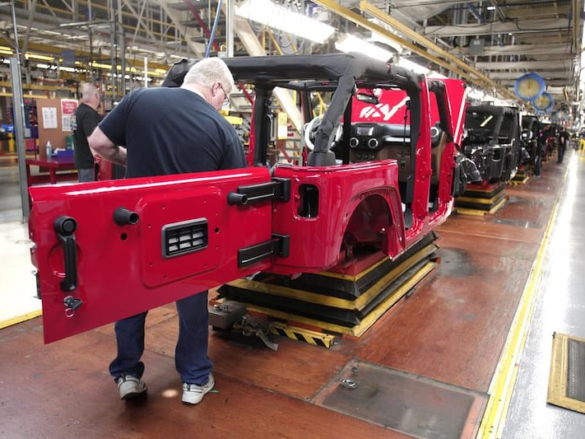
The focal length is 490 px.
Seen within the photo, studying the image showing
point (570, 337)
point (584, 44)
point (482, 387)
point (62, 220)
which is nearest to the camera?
point (62, 220)

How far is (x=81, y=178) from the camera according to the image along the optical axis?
647cm

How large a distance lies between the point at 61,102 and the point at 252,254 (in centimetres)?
905

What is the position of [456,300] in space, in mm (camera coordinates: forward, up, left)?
(4690, -772, -1567)

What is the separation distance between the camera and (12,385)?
9.66 ft

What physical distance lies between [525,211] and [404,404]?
801 cm

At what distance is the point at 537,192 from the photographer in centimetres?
1264

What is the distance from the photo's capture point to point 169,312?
4145 mm

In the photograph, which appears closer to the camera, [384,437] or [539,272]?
[384,437]

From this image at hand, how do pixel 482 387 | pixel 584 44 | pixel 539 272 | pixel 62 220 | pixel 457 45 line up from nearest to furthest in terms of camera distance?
1. pixel 62 220
2. pixel 482 387
3. pixel 539 272
4. pixel 584 44
5. pixel 457 45

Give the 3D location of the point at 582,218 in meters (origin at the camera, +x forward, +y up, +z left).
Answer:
(9.21, 0.02, -5.44)

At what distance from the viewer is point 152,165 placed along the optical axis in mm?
2522

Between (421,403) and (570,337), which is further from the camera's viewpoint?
(570,337)

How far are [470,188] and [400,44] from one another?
10.5 feet

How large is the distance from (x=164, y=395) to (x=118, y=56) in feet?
41.6

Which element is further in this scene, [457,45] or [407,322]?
[457,45]

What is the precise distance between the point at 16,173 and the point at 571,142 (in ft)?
184

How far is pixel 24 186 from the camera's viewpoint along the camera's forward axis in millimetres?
7253

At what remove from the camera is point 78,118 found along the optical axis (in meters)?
6.02

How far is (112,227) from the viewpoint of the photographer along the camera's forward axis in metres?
1.90

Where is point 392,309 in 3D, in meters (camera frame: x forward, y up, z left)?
(4.32, -0.79, -0.88)

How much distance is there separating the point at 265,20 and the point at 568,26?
7455 mm

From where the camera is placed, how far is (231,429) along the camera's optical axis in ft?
8.43
